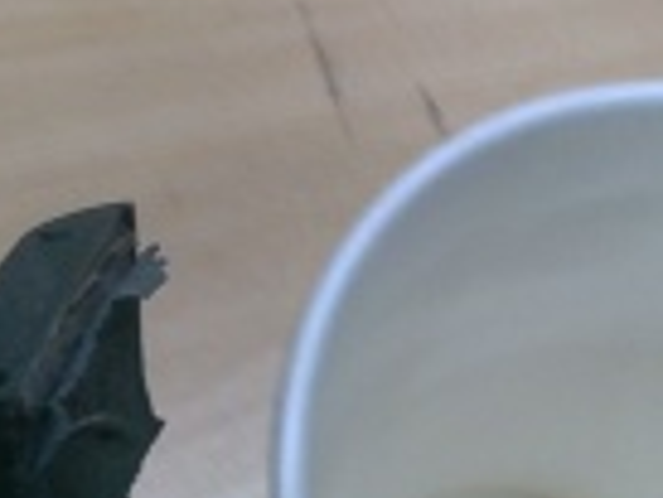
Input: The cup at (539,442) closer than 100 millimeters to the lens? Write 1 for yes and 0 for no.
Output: 0
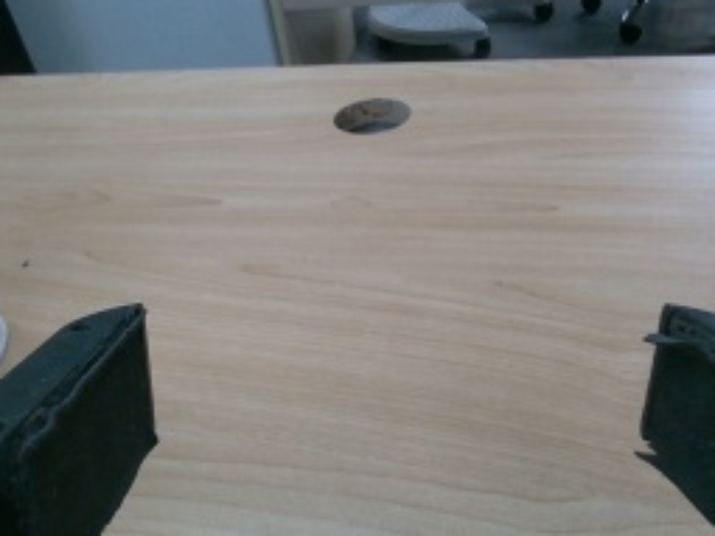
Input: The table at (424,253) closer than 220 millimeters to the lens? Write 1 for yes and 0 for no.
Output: 0
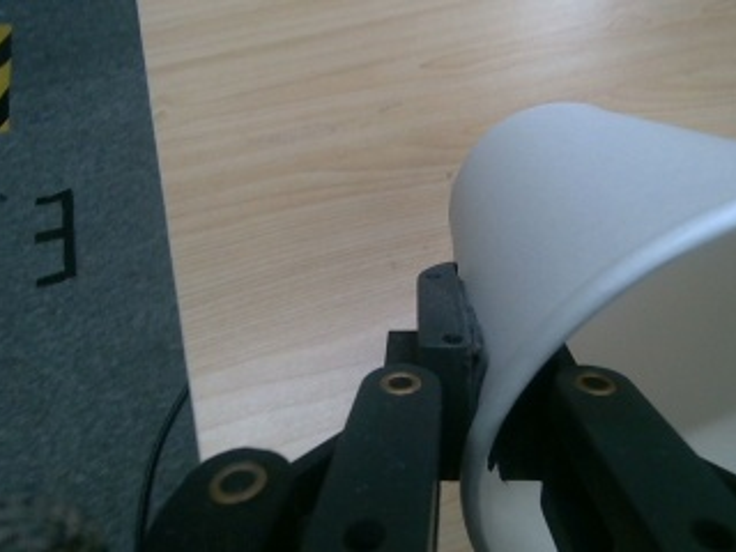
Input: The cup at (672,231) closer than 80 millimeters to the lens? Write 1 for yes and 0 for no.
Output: 1
